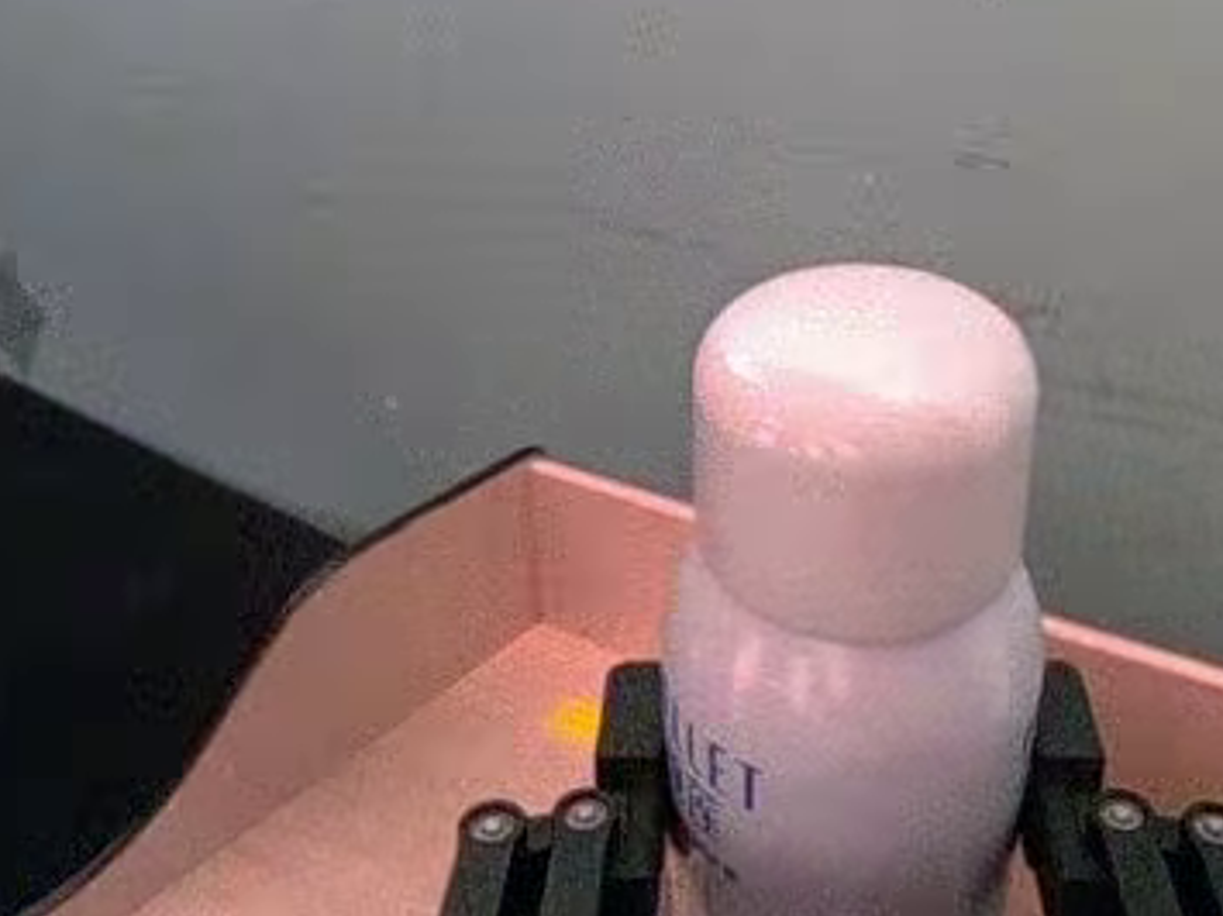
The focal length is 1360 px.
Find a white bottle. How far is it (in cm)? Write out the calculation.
Pixel: (852, 628)
Edges: (665, 637), (1037, 628)
Apparent span = √((1037 - 665)² + (637 - 628)²) = 372 px
Physical span ≈ 3.8 cm
Distance from the camera = focal length · physical span / apparent span = 1360 · 3.8 / 372 = 13.9 cm
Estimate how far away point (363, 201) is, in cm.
54.5
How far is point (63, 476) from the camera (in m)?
0.68
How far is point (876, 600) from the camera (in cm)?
12.7
